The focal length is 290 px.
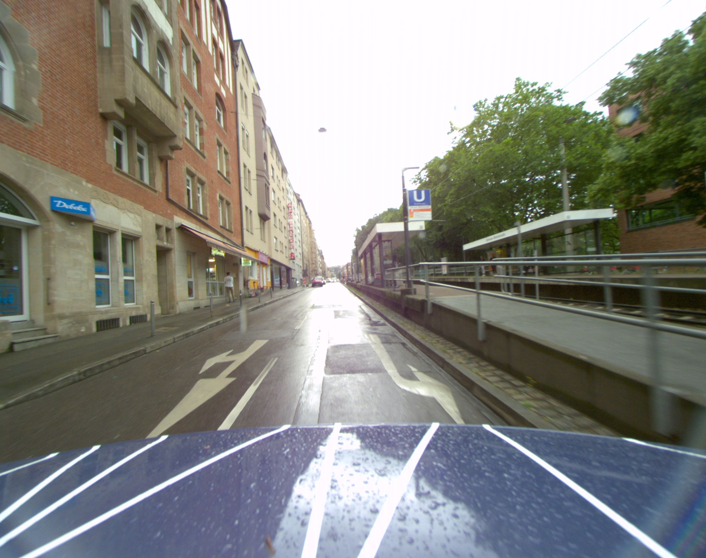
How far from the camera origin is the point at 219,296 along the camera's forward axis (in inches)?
663

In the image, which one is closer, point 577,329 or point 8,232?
point 577,329

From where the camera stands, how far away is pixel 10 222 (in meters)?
5.91

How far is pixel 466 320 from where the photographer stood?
4.90 meters

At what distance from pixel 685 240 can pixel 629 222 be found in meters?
5.10

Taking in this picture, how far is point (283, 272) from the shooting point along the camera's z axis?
130 ft

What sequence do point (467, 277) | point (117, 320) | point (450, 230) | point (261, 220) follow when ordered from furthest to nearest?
point (450, 230) > point (261, 220) > point (467, 277) > point (117, 320)

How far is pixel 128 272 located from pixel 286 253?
29.3 m

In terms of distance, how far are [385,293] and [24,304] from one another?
10.7 metres

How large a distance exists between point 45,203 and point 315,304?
12.9 m

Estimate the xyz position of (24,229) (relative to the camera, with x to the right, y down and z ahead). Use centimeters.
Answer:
(-767, -116, 634)

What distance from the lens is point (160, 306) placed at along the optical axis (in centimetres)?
1154

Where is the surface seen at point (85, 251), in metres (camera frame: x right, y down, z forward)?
(-7.29, -0.76, 7.47)

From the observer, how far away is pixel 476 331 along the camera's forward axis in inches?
184

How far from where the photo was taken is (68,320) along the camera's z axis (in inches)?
269

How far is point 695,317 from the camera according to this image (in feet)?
28.1

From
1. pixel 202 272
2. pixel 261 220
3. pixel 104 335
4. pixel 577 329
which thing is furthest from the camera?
pixel 261 220

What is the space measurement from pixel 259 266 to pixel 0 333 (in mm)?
20110

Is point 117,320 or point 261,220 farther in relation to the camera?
point 261,220

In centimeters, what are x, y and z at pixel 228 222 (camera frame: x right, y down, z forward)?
(-844, -375, 1897)

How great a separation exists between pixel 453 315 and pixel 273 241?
27.5m

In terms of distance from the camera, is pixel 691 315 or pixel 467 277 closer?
pixel 691 315

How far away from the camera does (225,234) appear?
17.6m
